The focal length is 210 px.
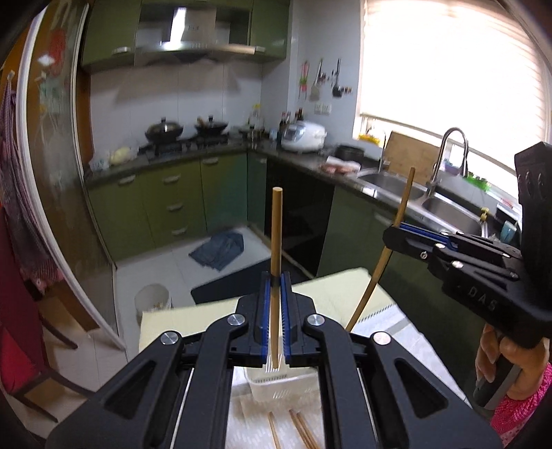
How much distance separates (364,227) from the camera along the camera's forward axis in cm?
95.6

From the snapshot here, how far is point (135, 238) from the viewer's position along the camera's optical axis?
1.401 meters

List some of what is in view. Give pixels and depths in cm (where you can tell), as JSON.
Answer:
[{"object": "patterned cloth", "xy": [400, 342]}, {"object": "upright wooden chopstick", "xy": [277, 228], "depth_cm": 11.5}, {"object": "pale yellow mat", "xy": [193, 321], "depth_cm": 40.6}, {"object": "white bin", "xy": [154, 301], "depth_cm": 106.8}, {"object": "white plastic basket", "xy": [262, 390], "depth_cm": 20.3}, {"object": "blue rag", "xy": [221, 249], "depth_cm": 174.6}]

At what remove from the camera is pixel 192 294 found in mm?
1327

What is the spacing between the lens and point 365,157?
1373 mm

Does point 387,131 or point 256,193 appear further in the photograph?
point 256,193

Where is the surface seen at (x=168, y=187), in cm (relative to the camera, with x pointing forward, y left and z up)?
(138.3, 76.7, 28.7)

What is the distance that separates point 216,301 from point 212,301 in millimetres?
26

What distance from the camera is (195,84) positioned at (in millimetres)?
1544

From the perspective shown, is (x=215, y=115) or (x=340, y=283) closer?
(x=340, y=283)

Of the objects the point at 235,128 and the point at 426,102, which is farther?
the point at 235,128

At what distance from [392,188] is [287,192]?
66.0cm

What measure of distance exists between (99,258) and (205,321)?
1247mm

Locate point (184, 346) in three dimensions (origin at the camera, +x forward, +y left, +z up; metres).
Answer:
(0.067, 0.035, -0.046)

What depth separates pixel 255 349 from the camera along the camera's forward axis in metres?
0.068

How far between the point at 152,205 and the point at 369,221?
1.415 meters

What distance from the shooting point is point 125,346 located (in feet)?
2.863

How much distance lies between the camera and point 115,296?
1135 millimetres
